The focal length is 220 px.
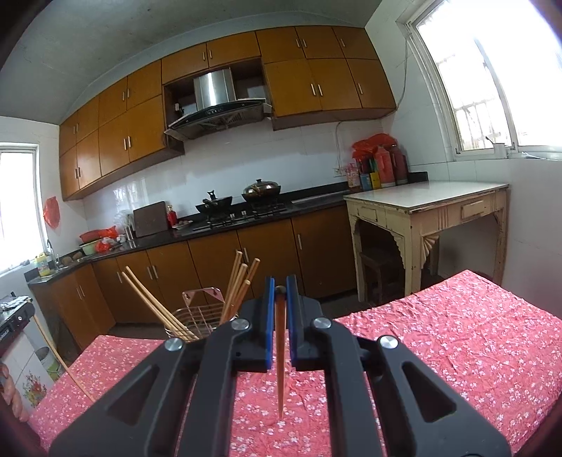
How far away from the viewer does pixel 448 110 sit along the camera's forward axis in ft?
3.303

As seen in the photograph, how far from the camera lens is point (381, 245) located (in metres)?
1.267

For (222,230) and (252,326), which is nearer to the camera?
(252,326)

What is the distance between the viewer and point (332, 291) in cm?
154.4

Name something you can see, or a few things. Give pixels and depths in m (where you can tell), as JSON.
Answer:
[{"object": "utensil holder", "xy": [197, 318]}, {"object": "cloth-covered table", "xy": [457, 345]}, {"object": "cream side table", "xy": [429, 204], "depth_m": 0.621}]

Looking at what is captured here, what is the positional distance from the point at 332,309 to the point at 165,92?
87.13 inches

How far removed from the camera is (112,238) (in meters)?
1.776

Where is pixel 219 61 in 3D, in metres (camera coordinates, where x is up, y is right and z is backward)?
(1.388, -0.504, -1.337)

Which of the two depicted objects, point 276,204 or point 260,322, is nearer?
point 260,322

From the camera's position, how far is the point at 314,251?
1463 millimetres

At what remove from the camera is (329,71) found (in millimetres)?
1395

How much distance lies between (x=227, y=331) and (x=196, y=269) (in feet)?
4.948

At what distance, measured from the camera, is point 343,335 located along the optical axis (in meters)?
0.070

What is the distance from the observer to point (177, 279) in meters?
1.454

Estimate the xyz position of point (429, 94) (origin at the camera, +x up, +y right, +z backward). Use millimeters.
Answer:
(955, 1058, -1024)

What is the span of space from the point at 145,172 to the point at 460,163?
104.97 inches

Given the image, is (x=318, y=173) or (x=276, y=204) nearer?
(x=276, y=204)

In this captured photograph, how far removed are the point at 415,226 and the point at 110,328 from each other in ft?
7.948
